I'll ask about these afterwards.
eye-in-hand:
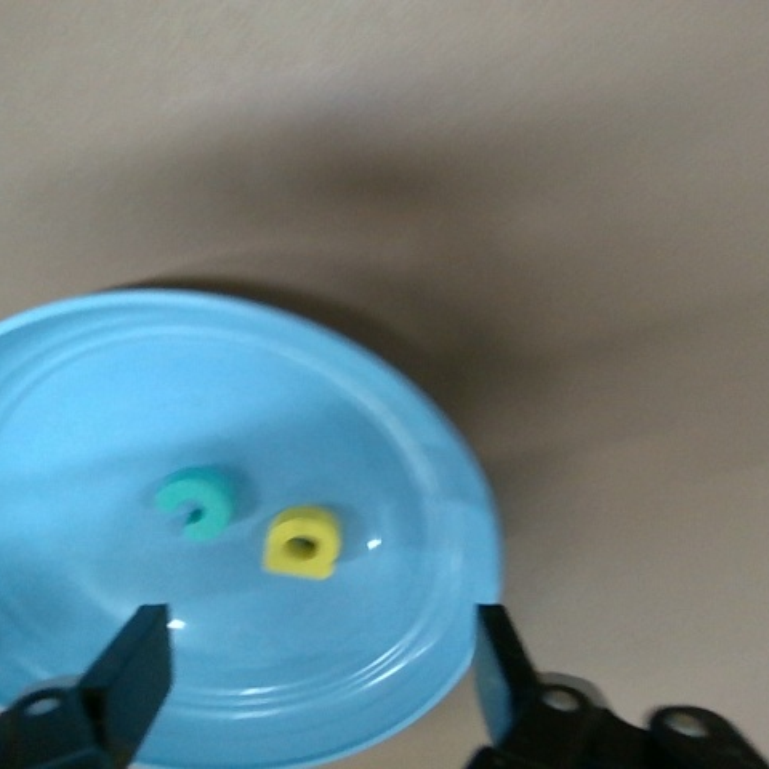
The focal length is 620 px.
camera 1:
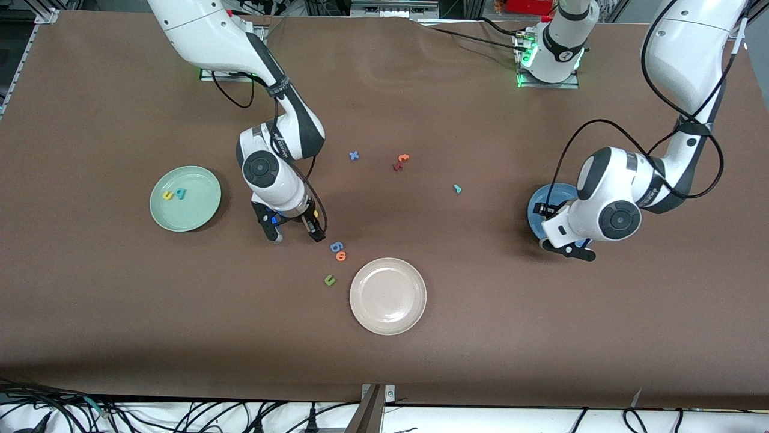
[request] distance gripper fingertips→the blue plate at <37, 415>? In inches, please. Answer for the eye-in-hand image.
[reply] ~4.3 inches
